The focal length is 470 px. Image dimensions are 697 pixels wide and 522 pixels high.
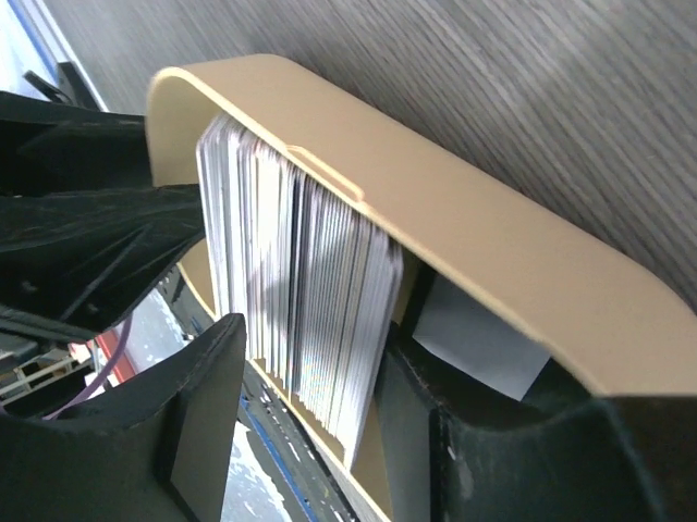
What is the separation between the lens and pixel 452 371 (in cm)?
9.6

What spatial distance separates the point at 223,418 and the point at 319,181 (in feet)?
0.200

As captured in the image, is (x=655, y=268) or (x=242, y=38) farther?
(x=242, y=38)

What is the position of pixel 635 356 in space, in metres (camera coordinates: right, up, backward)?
(0.047, -0.016, -0.081)

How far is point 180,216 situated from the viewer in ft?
0.554

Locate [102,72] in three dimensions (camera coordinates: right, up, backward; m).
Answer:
(-0.167, 0.128, -0.308)

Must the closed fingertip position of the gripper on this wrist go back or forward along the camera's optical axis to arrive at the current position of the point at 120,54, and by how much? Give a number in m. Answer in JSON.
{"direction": "forward", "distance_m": 0.126}

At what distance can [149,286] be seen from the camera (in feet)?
0.600

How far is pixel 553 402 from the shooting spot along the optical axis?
11.4cm

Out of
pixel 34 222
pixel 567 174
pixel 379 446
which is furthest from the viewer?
pixel 379 446

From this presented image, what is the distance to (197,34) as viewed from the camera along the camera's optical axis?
201 millimetres

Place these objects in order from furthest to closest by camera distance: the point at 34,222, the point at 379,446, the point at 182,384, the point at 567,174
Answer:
the point at 379,446, the point at 34,222, the point at 567,174, the point at 182,384

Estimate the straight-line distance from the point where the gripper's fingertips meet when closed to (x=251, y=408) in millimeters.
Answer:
221

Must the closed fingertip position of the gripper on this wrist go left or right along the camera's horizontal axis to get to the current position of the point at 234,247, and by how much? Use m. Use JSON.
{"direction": "left", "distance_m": 0.022}

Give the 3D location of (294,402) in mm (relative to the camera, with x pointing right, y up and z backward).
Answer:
(-19, -50, -163)

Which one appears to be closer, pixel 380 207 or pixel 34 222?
pixel 380 207

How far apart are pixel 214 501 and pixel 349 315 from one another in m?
0.053

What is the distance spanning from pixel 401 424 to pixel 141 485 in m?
0.054

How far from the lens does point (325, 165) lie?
0.106 meters

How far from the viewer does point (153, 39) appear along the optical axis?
0.235m

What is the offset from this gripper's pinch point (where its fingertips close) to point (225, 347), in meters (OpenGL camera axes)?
(-0.016, -0.001, 0.034)

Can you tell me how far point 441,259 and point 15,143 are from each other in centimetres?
15.3

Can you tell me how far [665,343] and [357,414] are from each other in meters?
0.081

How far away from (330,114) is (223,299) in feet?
0.246

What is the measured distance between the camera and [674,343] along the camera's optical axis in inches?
3.41

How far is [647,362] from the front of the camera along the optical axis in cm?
8.1
